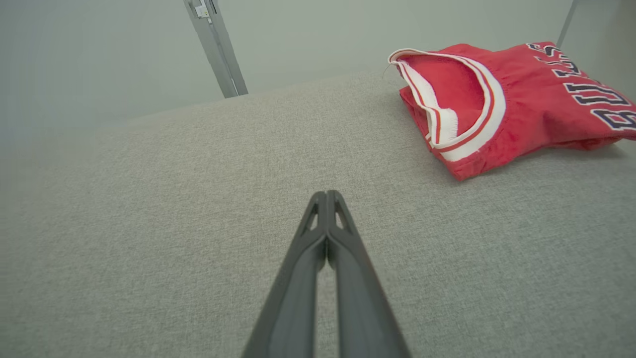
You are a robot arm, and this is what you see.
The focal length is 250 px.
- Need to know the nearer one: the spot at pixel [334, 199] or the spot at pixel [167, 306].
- the spot at pixel [334, 199]
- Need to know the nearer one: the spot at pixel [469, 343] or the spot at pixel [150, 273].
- the spot at pixel [469, 343]
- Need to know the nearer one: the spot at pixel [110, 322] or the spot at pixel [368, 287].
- the spot at pixel [368, 287]
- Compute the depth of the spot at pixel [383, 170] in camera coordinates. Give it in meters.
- approx. 0.224 m
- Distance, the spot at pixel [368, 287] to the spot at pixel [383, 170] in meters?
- approx. 0.172 m
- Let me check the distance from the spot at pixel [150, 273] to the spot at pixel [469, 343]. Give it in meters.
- approx. 0.217 m
